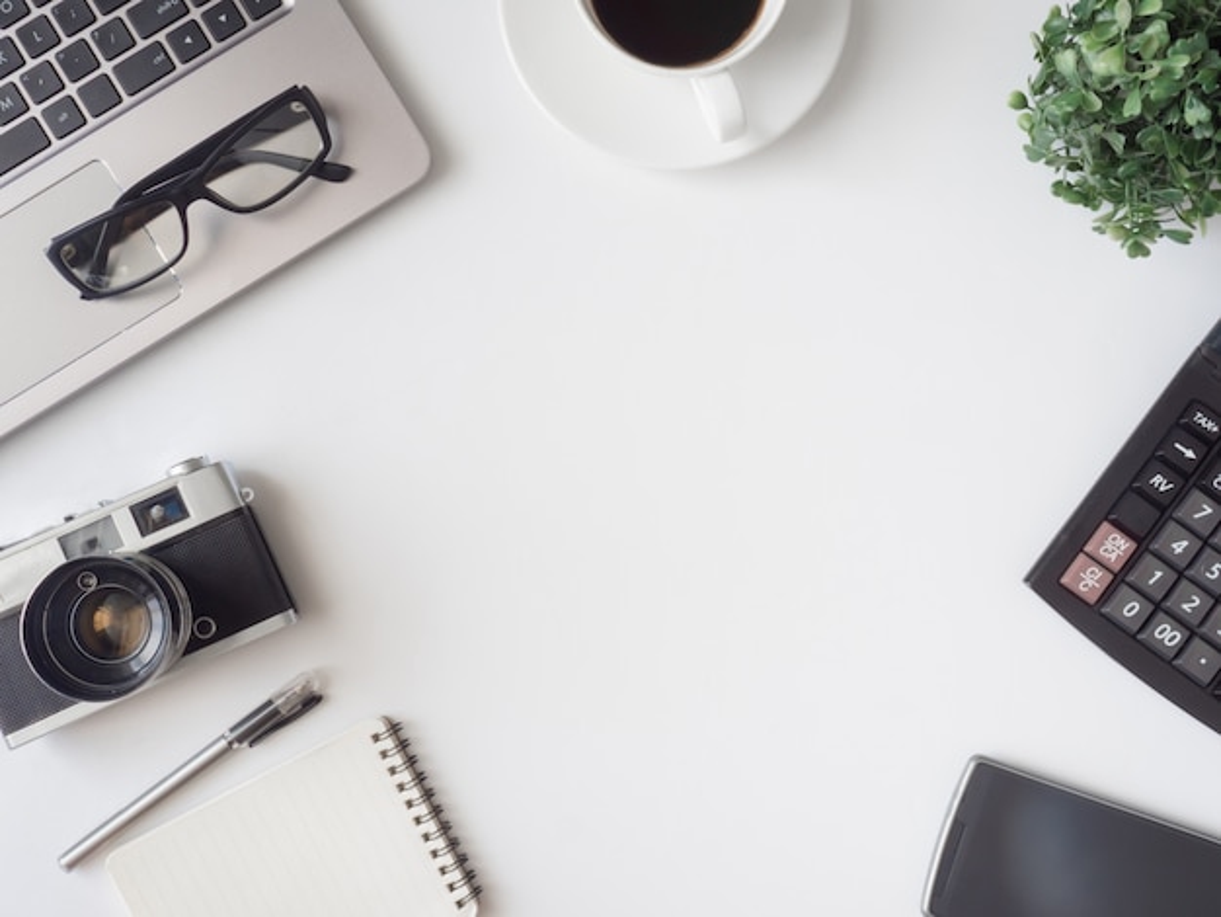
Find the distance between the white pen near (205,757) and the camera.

It's about 31.5 inches away.

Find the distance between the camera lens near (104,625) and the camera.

It's about 30.5 inches away.

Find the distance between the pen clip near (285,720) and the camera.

It's about 31.6 inches away.

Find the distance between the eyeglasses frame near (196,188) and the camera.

It's about 29.9 inches away.

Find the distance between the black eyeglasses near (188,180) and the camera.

It's about 29.9 inches away.

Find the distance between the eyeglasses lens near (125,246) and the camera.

It's about 30.4 inches away.

